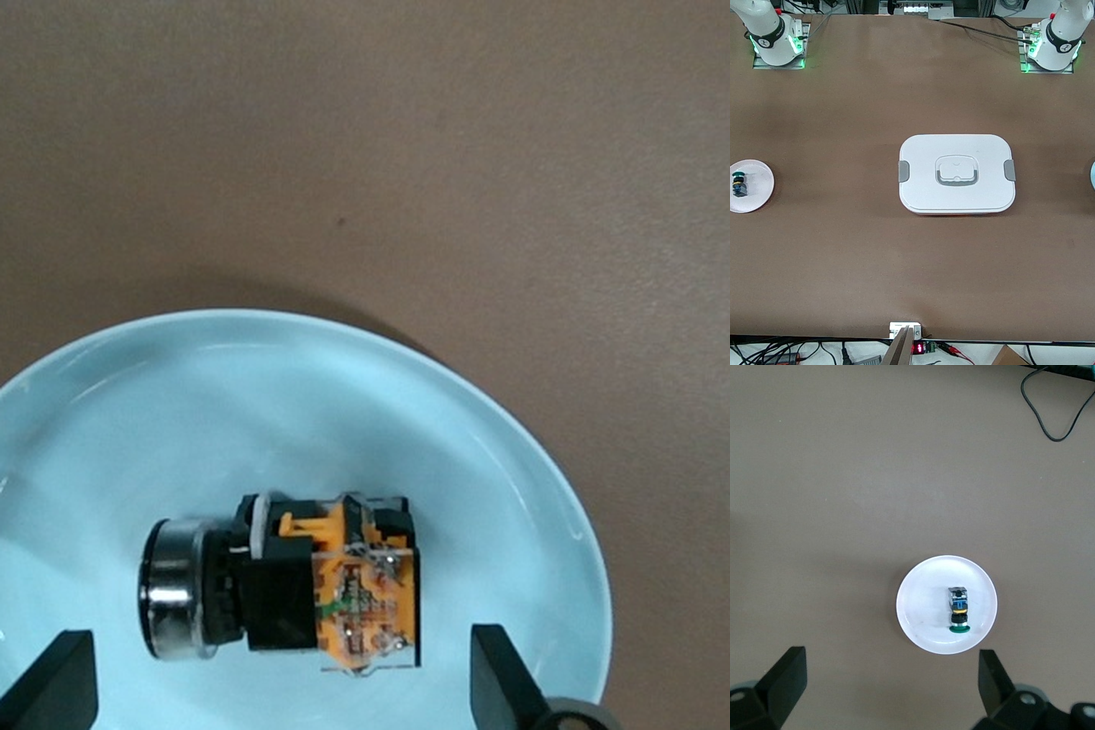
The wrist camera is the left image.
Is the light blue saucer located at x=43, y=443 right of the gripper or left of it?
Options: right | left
left
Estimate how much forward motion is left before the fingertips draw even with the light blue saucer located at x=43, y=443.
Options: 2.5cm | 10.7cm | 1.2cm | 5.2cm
1.2cm
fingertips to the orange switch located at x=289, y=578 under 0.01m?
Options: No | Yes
No
